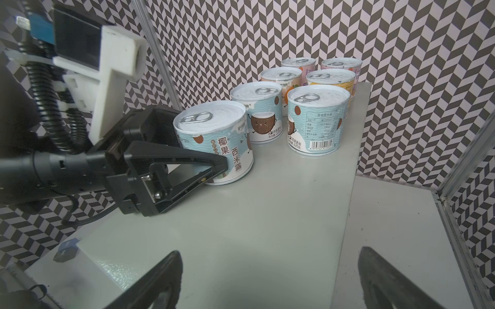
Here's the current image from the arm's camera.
Distance between the light-blue can located at (210, 126) and the pale pull-tab lid located at (189, 119) please
a: 2 cm b: 3 cm
-> b: 3 cm
Set the gripper width for the light blue can located at (318, 103): how wide is it?
a: 7 cm b: 4 cm
-> a: 7 cm
Along the viewing direction, how far away is the pale pull-tab lid located at (189, 119)?
a: 11 cm b: 18 cm
-> b: 18 cm
Which sits closer to the camera, the light-blue can located at (210, 126) or the light blue can located at (318, 103), in this frame?
a: the light-blue can b: the light blue can
-> a: the light-blue can
